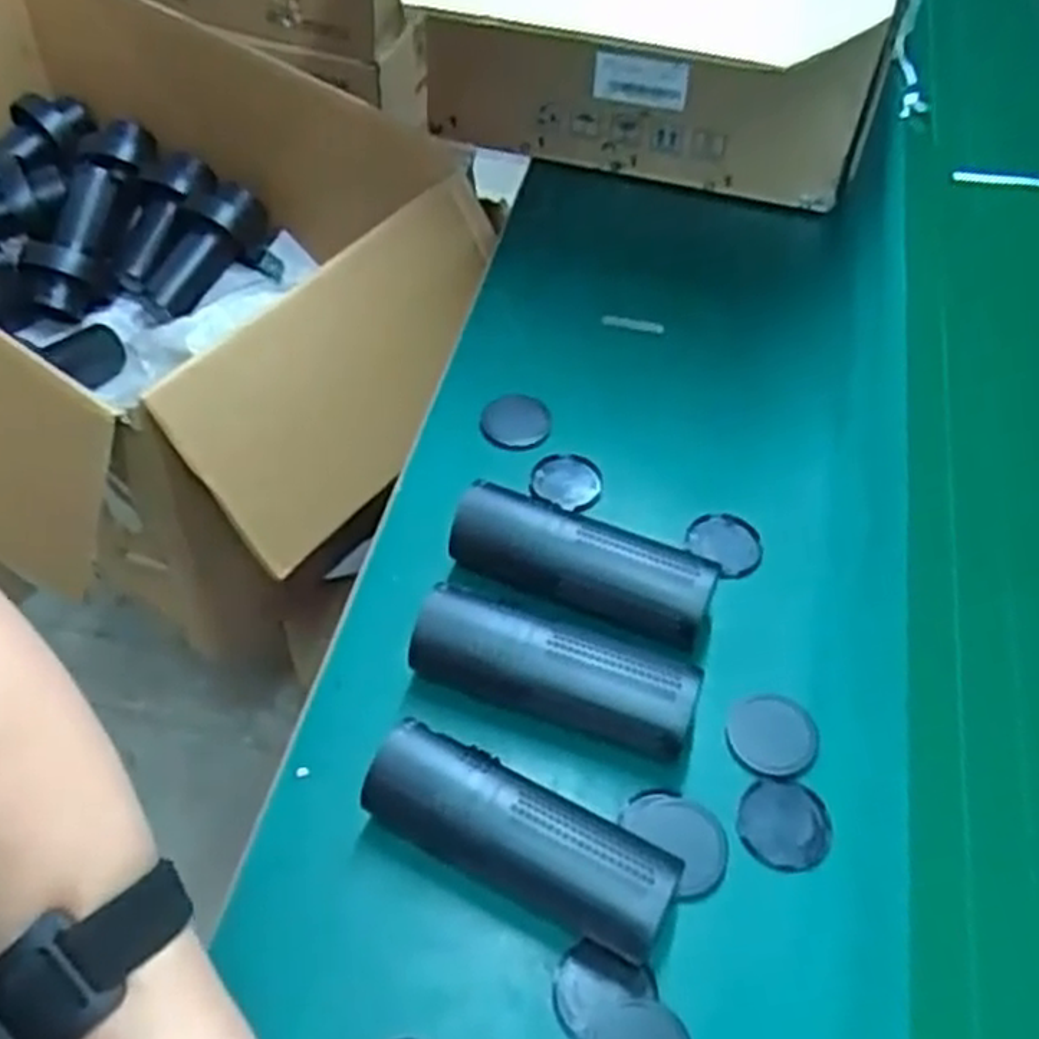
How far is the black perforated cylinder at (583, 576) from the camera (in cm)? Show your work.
Opposite edges: (452, 519), (709, 610)
Actual span ≈ 17.1 cm
Apparent span = sqrt((709 - 452)^2 + (610 - 519)^2) = 273 px
Focal length ≈ 1010 px
Distance from the camera = focal length * actual span / apparent span = 1010 * 17.1 / 273 = 63.3 cm
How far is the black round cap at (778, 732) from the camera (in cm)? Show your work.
Opposite edges: (726, 738), (819, 738)
Actual span ≈ 5.4 cm
Apparent span = 819 - 726 = 93 px
Distance from the camera = focal length * actual span / apparent span = 1010 * 5.4 / 93 = 58.6 cm
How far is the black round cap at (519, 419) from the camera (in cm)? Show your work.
Opposite edges: (479, 422), (551, 422)
Actual span ≈ 5.4 cm
Apparent span = 551 - 479 = 72 px
Distance from the camera = focal length * actual span / apparent span = 1010 * 5.4 / 72 = 75.8 cm
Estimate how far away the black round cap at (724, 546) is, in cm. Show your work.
Opposite edges: (697, 518), (758, 568)
Actual span ≈ 5.3 cm
Apparent span = sqrt((758 - 697)^2 + (568 - 518)^2) = 79 px
Distance from the camera = focal length * actual span / apparent span = 1010 * 5.3 / 79 = 67.8 cm
